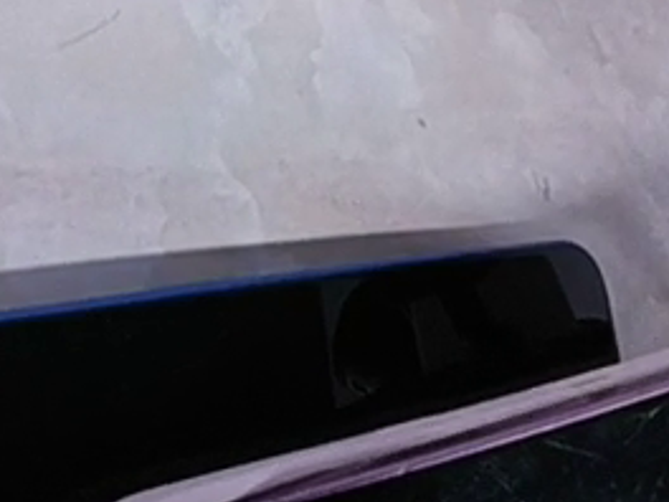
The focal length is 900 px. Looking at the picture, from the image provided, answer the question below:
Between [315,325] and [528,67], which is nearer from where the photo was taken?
[315,325]

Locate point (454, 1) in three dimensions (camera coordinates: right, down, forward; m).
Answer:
(0.026, -0.056, 0.193)

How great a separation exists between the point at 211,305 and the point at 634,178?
133mm

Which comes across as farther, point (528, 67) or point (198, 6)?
point (528, 67)

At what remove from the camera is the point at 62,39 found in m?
0.132

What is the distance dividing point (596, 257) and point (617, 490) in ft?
0.311

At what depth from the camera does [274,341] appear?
0.134m

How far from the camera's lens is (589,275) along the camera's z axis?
18.3cm

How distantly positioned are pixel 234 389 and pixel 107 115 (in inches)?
1.81

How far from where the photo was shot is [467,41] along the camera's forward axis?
0.192 m

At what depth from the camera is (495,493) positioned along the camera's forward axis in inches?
4.26

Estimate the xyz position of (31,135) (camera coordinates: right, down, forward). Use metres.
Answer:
(-0.044, -0.017, 0.126)

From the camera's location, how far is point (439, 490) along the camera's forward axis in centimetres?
10.6

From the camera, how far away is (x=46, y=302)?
0.396 feet

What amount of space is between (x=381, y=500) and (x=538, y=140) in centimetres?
11.7

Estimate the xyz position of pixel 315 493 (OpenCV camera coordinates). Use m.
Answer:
(-0.002, 0.028, 0.102)

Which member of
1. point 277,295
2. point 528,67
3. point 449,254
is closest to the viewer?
point 277,295

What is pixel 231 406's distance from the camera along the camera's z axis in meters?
0.127

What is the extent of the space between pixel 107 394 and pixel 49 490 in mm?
15

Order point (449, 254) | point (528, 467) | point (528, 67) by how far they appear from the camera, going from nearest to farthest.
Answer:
point (528, 467) < point (449, 254) < point (528, 67)

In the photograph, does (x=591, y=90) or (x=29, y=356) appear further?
(x=591, y=90)

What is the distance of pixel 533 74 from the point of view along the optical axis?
20.4 cm

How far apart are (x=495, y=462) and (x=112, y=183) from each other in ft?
0.225
